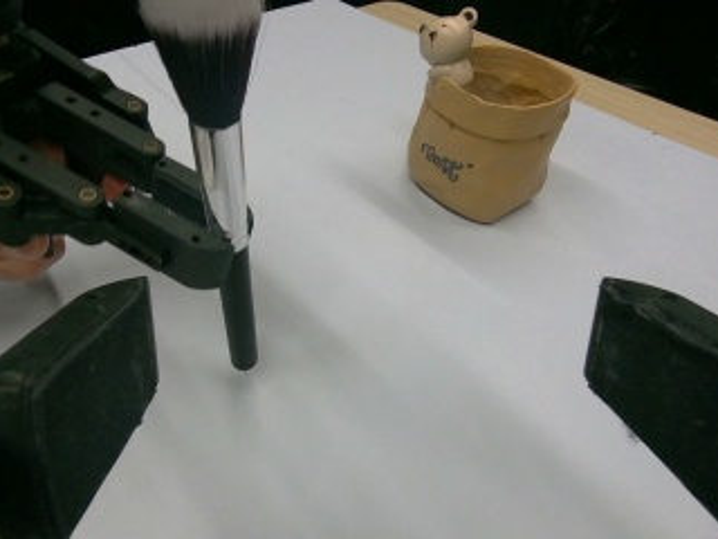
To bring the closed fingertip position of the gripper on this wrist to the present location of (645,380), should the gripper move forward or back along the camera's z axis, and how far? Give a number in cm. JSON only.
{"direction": "back", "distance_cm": 3.3}

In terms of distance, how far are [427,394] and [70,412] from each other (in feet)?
0.56

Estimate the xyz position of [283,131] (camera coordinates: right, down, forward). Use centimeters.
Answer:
(-5.7, -10.5, 36.8)

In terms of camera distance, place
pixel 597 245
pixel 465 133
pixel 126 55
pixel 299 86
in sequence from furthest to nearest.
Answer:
pixel 126 55, pixel 299 86, pixel 597 245, pixel 465 133

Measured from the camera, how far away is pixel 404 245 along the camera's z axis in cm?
28.3

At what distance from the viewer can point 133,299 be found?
0.269ft

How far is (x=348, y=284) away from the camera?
260mm

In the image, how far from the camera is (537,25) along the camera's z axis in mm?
1752

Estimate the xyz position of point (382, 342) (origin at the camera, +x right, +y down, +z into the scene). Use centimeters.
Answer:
(1.1, 3.5, 23.5)

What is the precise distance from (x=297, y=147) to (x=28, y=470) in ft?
1.04

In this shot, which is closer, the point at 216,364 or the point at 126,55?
the point at 216,364

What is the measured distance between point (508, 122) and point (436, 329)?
0.11 m

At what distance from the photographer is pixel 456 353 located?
232 millimetres

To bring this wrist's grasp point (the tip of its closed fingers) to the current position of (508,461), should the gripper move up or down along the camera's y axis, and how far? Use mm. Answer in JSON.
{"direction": "down", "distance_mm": 70}

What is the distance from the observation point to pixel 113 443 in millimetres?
76

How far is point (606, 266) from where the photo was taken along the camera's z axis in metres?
0.28

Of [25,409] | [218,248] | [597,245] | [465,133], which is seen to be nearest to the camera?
[25,409]

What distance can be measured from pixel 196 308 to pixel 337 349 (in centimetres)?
7.7

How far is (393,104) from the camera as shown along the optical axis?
401 millimetres

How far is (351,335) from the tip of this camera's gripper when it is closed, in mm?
127

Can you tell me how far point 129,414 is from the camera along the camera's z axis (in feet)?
0.27

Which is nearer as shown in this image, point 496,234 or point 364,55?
point 496,234

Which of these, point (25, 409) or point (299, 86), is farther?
point (299, 86)

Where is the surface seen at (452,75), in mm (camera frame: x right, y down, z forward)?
(49, -103, 262)

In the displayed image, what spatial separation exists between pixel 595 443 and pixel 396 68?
0.36 meters

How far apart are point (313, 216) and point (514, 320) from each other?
131mm

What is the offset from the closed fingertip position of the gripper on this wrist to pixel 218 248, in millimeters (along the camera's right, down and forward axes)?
(-46, -13, 39)
